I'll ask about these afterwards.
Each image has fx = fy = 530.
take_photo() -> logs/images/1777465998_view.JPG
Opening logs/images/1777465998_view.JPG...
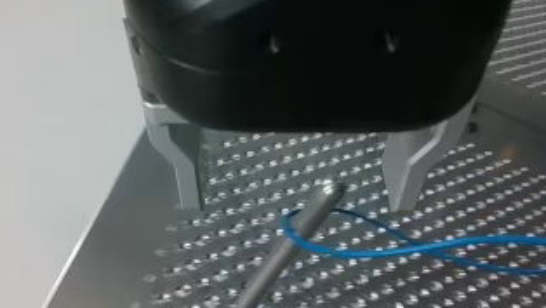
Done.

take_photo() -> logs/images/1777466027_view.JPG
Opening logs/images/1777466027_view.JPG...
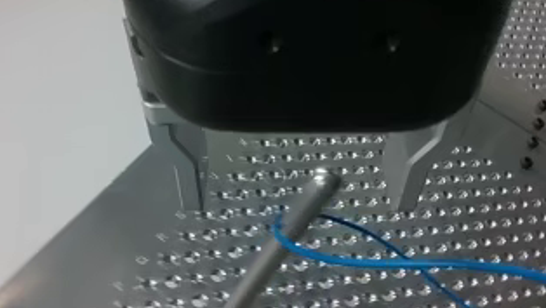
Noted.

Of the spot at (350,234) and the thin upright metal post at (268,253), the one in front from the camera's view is the thin upright metal post at (268,253).
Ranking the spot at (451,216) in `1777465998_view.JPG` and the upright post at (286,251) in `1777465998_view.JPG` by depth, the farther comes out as the spot at (451,216) in `1777465998_view.JPG`.
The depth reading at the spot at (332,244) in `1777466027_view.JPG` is 14.5 inches.
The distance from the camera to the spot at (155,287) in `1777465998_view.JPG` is 13.3 inches.
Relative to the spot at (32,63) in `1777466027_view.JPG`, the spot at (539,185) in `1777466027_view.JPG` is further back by 3.4 inches.
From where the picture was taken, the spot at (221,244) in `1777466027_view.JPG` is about 13.4 inches away.
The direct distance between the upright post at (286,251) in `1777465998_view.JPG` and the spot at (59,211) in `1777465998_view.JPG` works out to 6.6 inches.
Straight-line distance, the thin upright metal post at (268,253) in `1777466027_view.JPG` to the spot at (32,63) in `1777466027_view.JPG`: 9.7 inches.
